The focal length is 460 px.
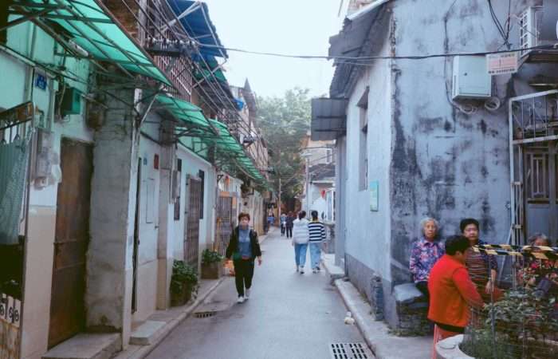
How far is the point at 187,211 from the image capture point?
437 inches

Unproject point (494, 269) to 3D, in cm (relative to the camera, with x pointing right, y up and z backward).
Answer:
(294, -122, -632)

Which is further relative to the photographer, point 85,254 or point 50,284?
point 85,254

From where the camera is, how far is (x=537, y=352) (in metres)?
3.65

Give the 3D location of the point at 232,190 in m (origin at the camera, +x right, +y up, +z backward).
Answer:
(-2.20, -0.51, -21.92)

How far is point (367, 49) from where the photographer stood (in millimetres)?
8922

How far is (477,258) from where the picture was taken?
6.16 metres

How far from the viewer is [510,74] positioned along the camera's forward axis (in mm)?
7449

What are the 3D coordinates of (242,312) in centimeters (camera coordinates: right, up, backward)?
(-70, -256, -895)

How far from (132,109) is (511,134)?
5742 mm

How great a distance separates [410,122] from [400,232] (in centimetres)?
173

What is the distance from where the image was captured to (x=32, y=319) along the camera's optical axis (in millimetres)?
5047

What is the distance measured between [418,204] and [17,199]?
18.1 ft

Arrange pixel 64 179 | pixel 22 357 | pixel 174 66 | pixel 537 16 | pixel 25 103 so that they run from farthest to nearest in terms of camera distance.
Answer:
pixel 174 66, pixel 537 16, pixel 64 179, pixel 22 357, pixel 25 103

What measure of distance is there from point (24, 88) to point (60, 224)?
1.79 meters

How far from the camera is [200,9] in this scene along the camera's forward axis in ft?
29.5

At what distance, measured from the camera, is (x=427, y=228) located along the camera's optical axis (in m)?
6.64

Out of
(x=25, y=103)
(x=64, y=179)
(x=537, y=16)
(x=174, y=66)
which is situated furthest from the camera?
(x=174, y=66)

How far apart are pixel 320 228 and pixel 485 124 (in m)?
8.05

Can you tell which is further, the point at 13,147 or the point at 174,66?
the point at 174,66

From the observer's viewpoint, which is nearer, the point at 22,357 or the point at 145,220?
the point at 22,357

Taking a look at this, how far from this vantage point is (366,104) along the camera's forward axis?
1065 centimetres

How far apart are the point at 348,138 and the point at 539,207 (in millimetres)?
6086
